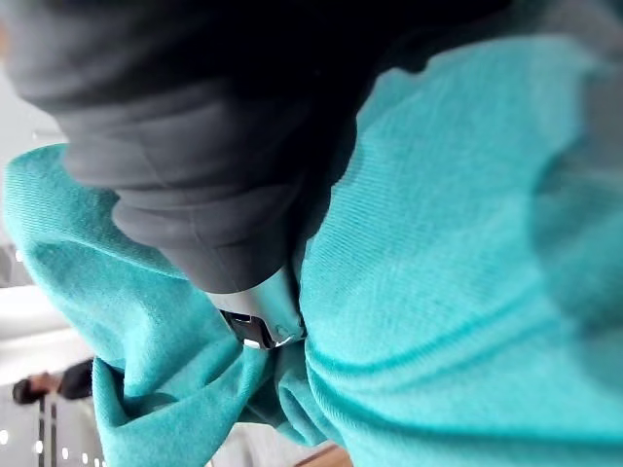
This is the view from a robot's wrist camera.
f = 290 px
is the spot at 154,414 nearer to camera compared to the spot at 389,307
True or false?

False.

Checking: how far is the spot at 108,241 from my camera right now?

The depth is 75 mm.

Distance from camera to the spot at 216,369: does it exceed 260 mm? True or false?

False.

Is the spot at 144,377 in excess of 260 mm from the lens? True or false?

False.

